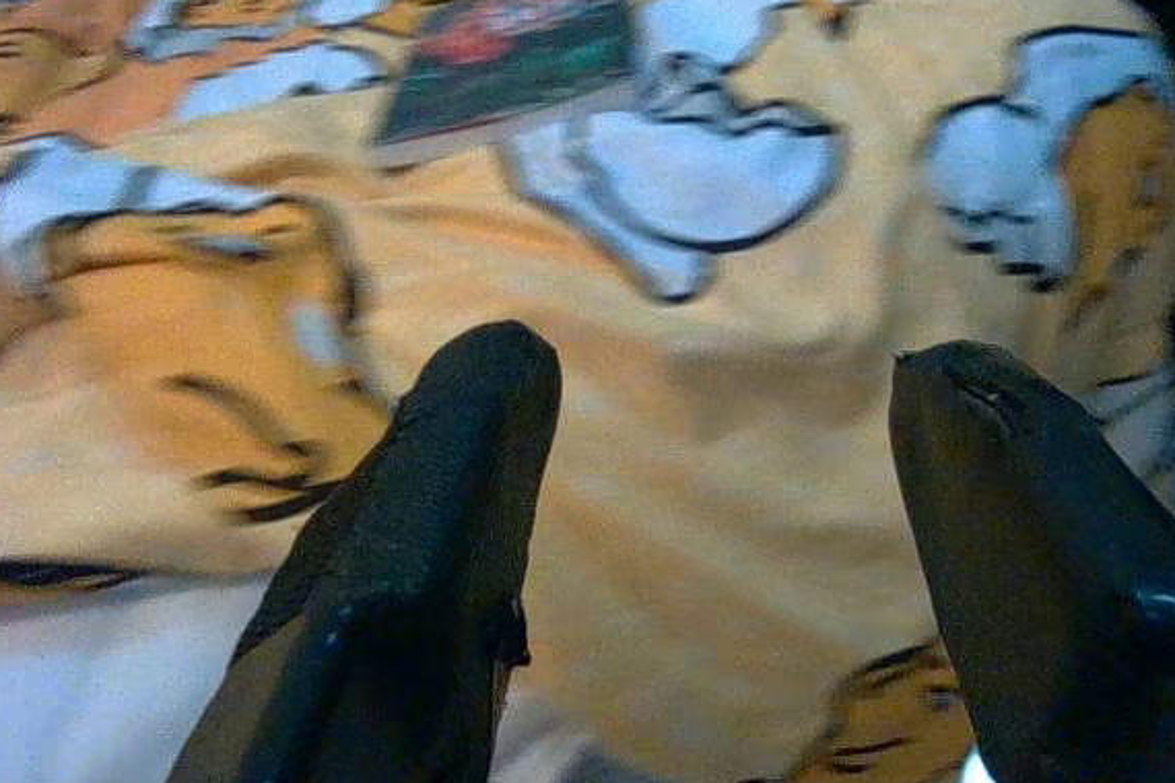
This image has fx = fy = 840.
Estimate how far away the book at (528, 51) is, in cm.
45.3
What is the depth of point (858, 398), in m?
0.351
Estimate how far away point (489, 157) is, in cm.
37.8
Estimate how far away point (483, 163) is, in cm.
37.5
